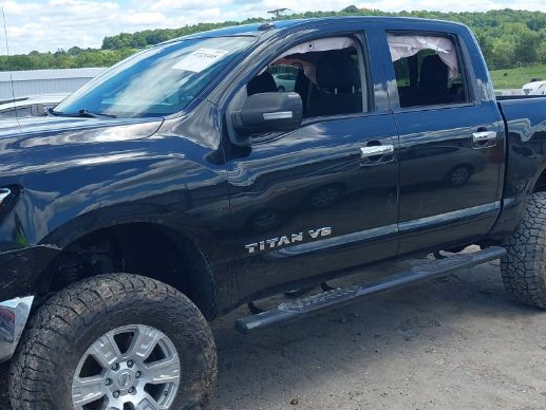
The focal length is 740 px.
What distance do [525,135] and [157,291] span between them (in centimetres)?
304

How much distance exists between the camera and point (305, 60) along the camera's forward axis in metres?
4.48

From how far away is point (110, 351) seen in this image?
3.24 metres

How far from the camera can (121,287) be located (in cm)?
325

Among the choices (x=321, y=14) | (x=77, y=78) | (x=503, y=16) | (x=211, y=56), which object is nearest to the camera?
(x=211, y=56)

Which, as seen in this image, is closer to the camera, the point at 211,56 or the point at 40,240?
the point at 40,240

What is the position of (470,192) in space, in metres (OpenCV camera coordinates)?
(1.28, -0.08, 4.86)

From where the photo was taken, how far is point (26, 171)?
3.07 meters

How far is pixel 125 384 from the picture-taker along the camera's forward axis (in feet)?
10.8

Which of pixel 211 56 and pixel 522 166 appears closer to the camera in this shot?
pixel 211 56

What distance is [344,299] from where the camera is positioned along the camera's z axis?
4.19 metres

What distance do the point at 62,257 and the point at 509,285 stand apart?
134 inches

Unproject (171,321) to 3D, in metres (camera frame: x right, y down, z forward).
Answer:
(-0.46, 0.53, 3.36)

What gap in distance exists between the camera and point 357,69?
4.49 metres

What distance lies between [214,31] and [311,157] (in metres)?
1.21

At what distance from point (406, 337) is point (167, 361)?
224 cm

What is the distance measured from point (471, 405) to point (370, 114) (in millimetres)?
1724

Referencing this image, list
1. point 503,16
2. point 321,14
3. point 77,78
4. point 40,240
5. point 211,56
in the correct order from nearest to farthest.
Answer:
1. point 40,240
2. point 211,56
3. point 321,14
4. point 77,78
5. point 503,16

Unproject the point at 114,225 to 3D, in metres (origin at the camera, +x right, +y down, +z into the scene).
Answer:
(-0.71, 0.09, 3.31)

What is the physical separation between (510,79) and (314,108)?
48496 millimetres

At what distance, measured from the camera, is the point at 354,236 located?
13.8ft

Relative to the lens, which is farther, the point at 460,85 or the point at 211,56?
the point at 460,85

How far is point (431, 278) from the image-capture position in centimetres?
477
